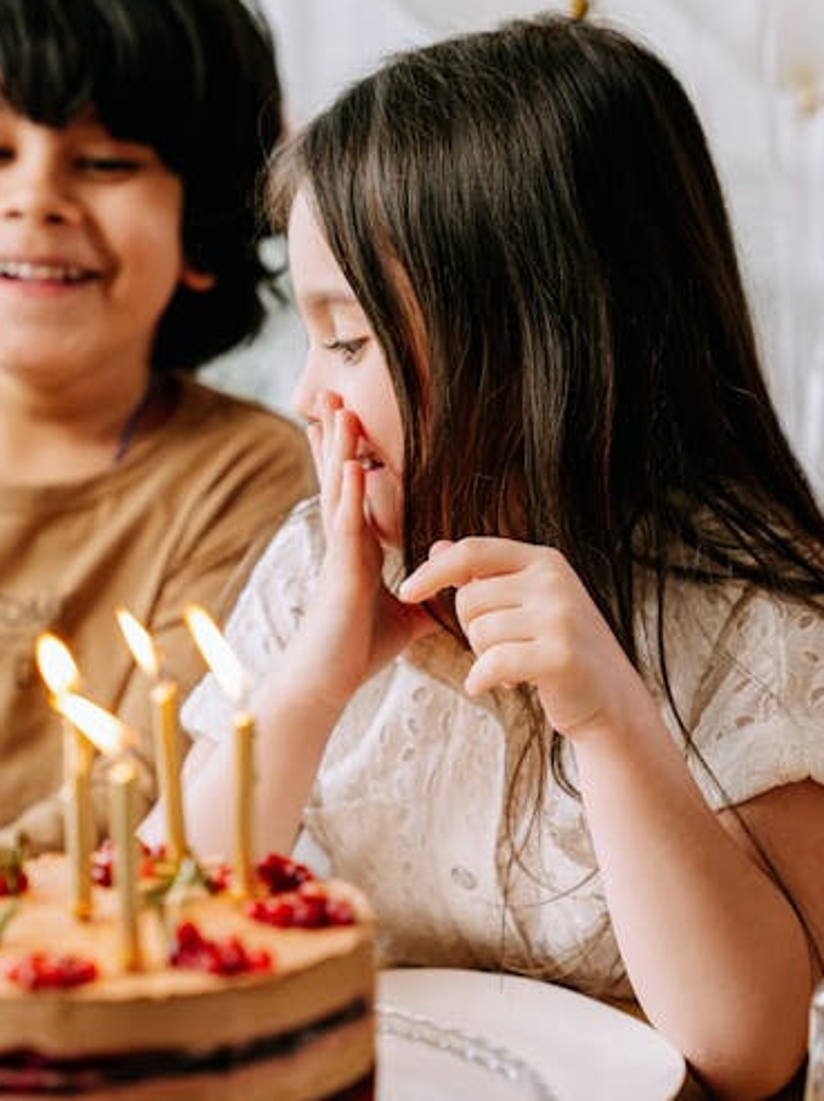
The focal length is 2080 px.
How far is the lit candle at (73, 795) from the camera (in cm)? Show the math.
Edges: (48, 633), (89, 917)
Real span ≈ 12.3 cm
Apparent span = √((89 − 48)² + (917 − 633)²) = 287 px
Depth = focal length × real span ÷ apparent span = 2080 × 12.3 ÷ 287 = 89.1 cm
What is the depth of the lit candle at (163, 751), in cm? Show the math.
Edges: (127, 611), (181, 862)
Real span ≈ 11.7 cm
Apparent span = √((181 − 127)² + (862 − 611)²) = 257 px
Depth = focal length × real span ÷ apparent span = 2080 × 11.7 ÷ 257 = 94.7 cm
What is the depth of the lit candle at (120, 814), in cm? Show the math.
Edges: (71, 692), (139, 969)
Real span ≈ 11.4 cm
Apparent span = √((139 − 71)² + (969 − 692)²) = 285 px
Depth = focal length × real span ÷ apparent span = 2080 × 11.4 ÷ 285 = 83.2 cm
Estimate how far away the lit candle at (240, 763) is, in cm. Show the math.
Edges: (198, 608), (251, 895)
Real span ≈ 12.7 cm
Apparent span = √((251 − 198)² + (895 − 608)²) = 292 px
Depth = focal length × real span ÷ apparent span = 2080 × 12.7 ÷ 292 = 90.5 cm
